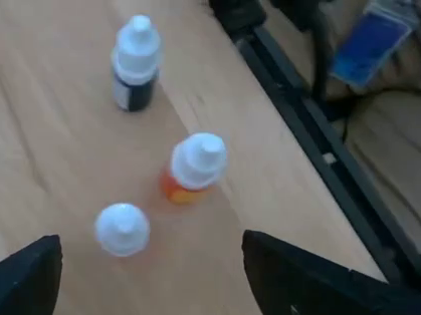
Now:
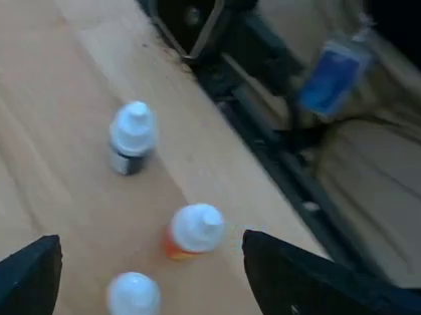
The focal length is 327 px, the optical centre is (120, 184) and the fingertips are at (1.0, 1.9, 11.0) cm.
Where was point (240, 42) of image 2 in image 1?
out of view
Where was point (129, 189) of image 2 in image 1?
[131, 127]
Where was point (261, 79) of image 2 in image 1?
[286, 10]
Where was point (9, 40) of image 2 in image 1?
out of view
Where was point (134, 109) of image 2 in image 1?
[136, 23]
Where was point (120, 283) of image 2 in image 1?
[108, 211]
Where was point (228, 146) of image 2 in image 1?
[243, 88]
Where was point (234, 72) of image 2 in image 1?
[258, 5]
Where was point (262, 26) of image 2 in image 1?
out of view
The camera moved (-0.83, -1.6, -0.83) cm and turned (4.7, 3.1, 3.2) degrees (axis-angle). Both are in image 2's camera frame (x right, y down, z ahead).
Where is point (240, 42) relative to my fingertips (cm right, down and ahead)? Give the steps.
Same point in image 1: out of view, so can't triangulate
Depth ~ 14.8 cm
Right of the camera = (x - centre x) * depth / focal length = (240 - 120) * 14.8 / 327 = 5.4 cm
Down from the camera = (y - centre y) * depth / focal length = (42 - 184) * 14.8 / 327 = -6.4 cm
Offset = (right, down, depth) - fingertips = (5.4, -6.4, 14.8) - (1.0, 1.9, 11.0) = (4.4, -8.3, 3.8) cm
Would the fingertips close on that exact spot? no
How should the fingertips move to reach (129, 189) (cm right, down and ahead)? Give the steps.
Same point in image 1: (131, 127)
Lens distortion: small
With the camera's turn undone = (131, 127) rotated by (-4.7, -3.1, -3.2) degrees = (111, 154)
Disparity in y = 154 - 189 = -35 px
Pixels from centre = 154 - 184 = -30 px
Depth = (focal length * move down - pixels from centre * move ahead) / disparity = (327 * (-1.6) - (-30) * (-0.83)) / (-35) = (-523.2 - 24.9) / (-35) = -548.1 / (-35) = 15.7 cm
Right of the camera = (x - centre x) * depth / focal length = (129 - 120) * 15.7 / 327 = 0.4 cm
Down from the camera = (y - centre y) * depth / focal length = (189 - 184) * 15.7 / 327 = 0.2 cm
Offset = (right, down, depth) - fingertips = (0.4, 0.2, 15.7) - (1.0, 1.9, 11.0) = (-0.6, -1.7, 4.7) cm
Would the fingertips close on that exact spot? no
